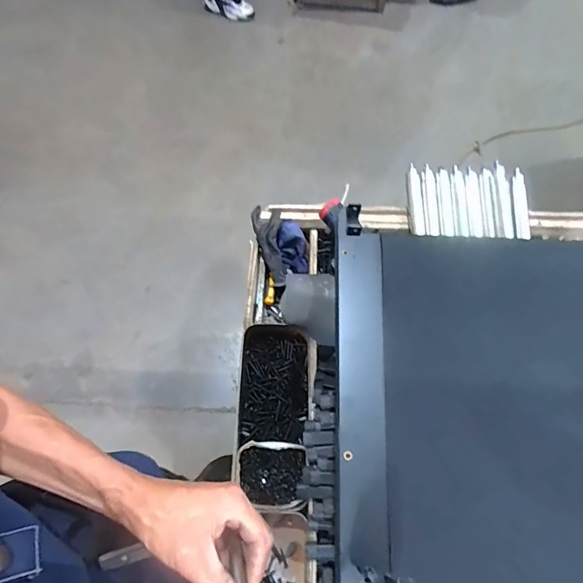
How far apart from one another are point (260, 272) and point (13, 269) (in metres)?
1.312

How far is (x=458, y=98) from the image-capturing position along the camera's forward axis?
73.28 inches

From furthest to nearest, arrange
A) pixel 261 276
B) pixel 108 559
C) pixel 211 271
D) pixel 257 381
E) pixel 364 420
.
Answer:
pixel 211 271
pixel 261 276
pixel 257 381
pixel 364 420
pixel 108 559

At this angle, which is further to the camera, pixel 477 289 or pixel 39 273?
pixel 39 273

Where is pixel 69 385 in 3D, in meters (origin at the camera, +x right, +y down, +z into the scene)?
(-0.744, 0.316, 1.389)

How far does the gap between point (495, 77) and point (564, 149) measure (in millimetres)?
467

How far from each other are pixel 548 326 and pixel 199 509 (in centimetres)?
45.5

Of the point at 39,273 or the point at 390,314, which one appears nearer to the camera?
the point at 390,314

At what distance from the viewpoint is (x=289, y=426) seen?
29.63 inches

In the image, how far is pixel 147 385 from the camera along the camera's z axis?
1.408m

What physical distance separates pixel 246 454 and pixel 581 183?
5.884ft

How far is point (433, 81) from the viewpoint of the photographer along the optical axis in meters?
1.887

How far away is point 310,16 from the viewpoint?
2.093m

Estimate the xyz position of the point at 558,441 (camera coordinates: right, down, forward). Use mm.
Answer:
(307, 173, 477)

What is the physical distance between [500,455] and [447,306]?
0.618 ft

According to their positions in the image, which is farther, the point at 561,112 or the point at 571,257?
the point at 561,112

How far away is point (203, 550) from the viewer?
339mm

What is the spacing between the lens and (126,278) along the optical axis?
1.600 m

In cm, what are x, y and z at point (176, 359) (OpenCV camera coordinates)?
(-40.1, 23.8, 144.5)

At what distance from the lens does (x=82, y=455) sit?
0.367 meters

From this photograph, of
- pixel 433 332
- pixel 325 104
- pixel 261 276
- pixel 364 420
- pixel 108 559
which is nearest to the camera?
pixel 108 559

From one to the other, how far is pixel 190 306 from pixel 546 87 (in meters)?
1.875

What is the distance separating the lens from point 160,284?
160.7cm
